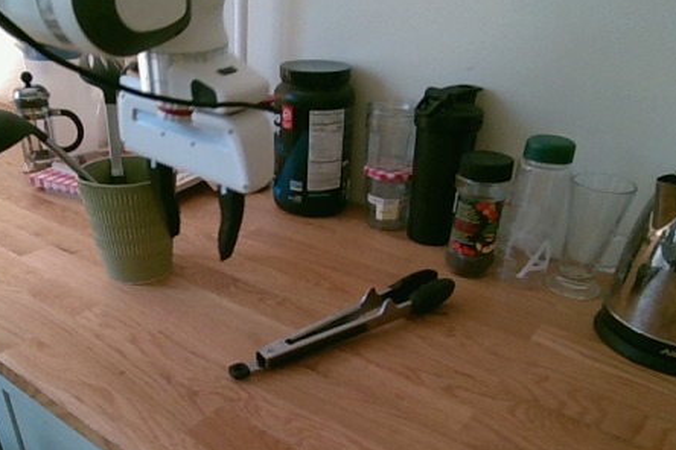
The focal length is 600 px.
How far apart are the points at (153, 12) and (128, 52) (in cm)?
3.7
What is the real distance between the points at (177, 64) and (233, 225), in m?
0.17
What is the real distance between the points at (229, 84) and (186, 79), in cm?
4.1
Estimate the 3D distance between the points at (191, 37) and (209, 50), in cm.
2.1
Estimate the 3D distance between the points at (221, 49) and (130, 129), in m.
0.16
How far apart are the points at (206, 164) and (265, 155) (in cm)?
6.6
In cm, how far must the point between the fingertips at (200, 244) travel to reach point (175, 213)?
4.8
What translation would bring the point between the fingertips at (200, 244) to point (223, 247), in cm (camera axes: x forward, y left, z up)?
-4.3, -3.0, -0.8
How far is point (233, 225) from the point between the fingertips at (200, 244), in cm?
6.7
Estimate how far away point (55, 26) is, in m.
0.49
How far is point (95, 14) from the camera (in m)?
0.46
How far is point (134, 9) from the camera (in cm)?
46.7
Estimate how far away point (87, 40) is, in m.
0.48
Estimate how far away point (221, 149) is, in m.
0.59
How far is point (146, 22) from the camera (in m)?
0.48
